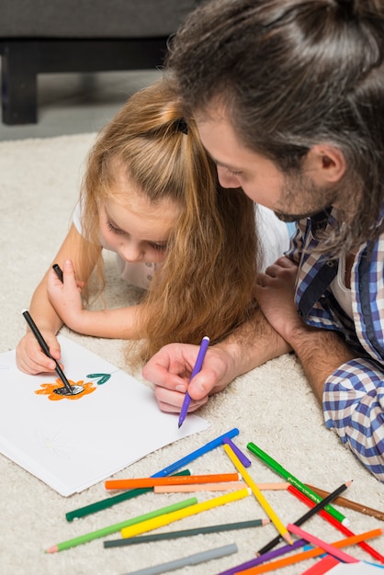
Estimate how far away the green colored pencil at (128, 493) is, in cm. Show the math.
Edge pixels: (65, 518), (190, 473)
Actual span parallel to the image plane ≈ 15.0 cm
Apparent span = √((190 - 65)² + (518 - 473)²) = 133 px
Focal length ≈ 770 px
Depth = focal length × actual span / apparent span = 770 × 15.0 / 133 = 86.8 cm
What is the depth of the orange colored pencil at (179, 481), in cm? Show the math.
Edge pixels: (104, 486), (239, 477)
Actual span parallel to the image plane ≈ 16.0 cm
Apparent span = √((239 - 104)² + (486 - 477)²) = 135 px
Depth = focal length × actual span / apparent span = 770 × 16.0 / 135 = 91.3 cm
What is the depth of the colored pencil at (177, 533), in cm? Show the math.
Edge pixels: (103, 545), (267, 522)
Actual span parallel to the image plane ≈ 18.1 cm
Apparent span = √((267 - 103)² + (545 - 522)²) = 166 px
Depth = focal length × actual span / apparent span = 770 × 18.1 / 166 = 84.0 cm
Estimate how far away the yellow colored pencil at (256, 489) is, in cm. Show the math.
Edge pixels: (224, 444), (291, 543)
Actual span parallel to the image plane ≈ 14.1 cm
Apparent span = √((291 - 224)² + (543 - 444)²) = 120 px
Depth = focal length × actual span / apparent span = 770 × 14.1 / 120 = 90.5 cm
